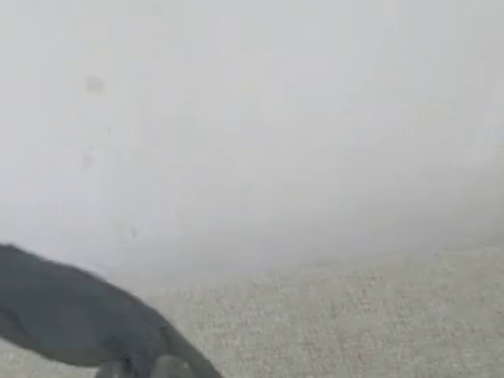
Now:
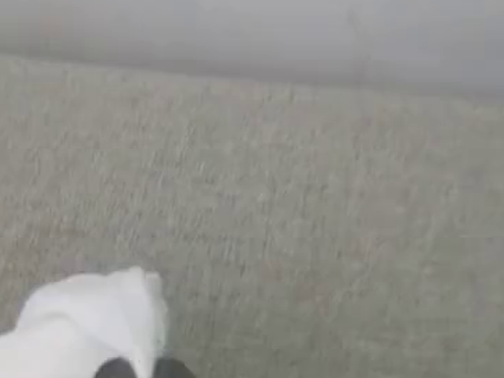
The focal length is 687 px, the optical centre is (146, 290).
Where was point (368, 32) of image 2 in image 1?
[115, 267]
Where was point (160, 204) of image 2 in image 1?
out of view
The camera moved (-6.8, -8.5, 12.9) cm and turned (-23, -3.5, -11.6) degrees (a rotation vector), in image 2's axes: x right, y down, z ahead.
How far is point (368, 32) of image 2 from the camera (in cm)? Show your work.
In image 1: (115, 267)
Lens distortion: small
Corrected for the turn = (115, 267) rotated by (23, 3.5, 11.6) degrees = (192, -29)
Disparity in x = 192 - 368 = -176 px
Pixels from centre = 192 - 146 = 46 px
Depth = (focal length × move right - pixels from centre × move ahead) / disparity = (687 × (-6.8) - 46 × 12.9) / (-176) = (-4671.6 - 593.4) / (-176) = -5265 / (-176) = 29.9 cm
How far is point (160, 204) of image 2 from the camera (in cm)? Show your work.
In image 1: out of view, so can't triangulate
Depth ≈ 19.4 cm
